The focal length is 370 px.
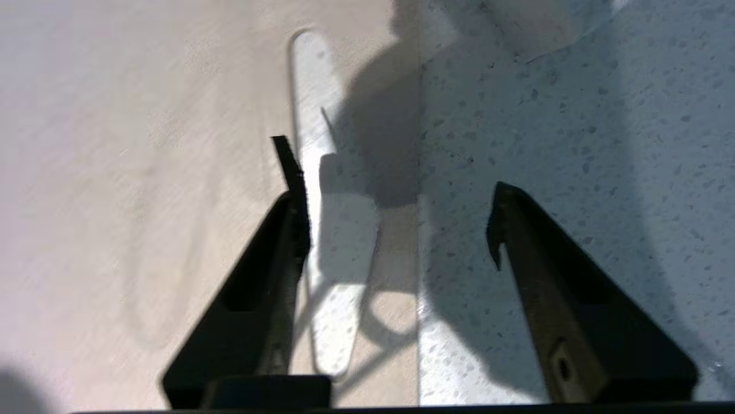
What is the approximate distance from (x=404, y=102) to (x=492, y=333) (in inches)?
4.28

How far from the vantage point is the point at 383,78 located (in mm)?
139

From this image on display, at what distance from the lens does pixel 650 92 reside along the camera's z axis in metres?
0.138

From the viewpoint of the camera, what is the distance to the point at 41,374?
0.169m

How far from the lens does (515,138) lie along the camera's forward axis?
14.5cm

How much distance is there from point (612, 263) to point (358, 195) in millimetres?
114

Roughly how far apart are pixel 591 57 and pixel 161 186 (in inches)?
6.76

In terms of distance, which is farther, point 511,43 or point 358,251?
point 358,251

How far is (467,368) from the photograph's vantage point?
17.1 centimetres

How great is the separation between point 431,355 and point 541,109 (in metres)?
0.116

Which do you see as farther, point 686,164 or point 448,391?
point 448,391

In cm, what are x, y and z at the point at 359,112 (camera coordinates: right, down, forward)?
(-0.3, -3.7, 14.2)

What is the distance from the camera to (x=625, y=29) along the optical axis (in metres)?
0.133

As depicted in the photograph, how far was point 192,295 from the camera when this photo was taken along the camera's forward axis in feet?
0.511

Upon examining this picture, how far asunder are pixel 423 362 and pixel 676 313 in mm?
115

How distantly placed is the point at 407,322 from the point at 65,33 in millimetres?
173

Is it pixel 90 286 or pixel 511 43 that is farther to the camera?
pixel 90 286

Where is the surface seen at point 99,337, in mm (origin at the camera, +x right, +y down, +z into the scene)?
(-119, 58, 163)

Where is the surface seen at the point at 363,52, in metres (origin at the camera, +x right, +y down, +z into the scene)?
(-0.002, -0.057, 0.135)

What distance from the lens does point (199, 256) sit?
15.1 centimetres

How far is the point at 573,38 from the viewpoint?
12.6cm
